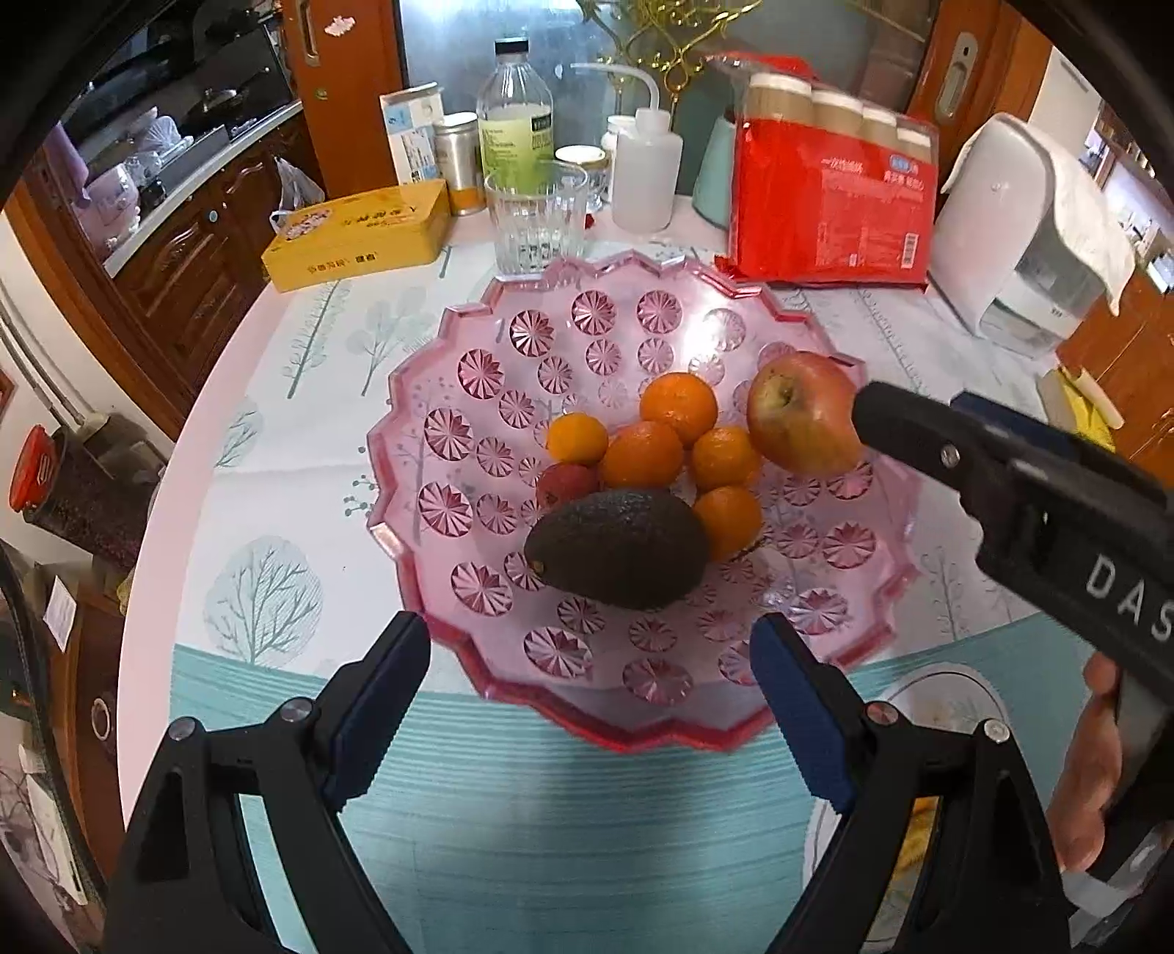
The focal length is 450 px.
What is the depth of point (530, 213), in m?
0.29
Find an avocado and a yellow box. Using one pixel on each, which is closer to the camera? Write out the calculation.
Avocado: at (617, 548), depth ≈ 18.9 cm
Yellow box: at (393, 227), depth ≈ 32.1 cm
Depths: 18.9 < 32.1
Closer: avocado
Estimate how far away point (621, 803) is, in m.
0.19
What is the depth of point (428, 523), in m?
0.19
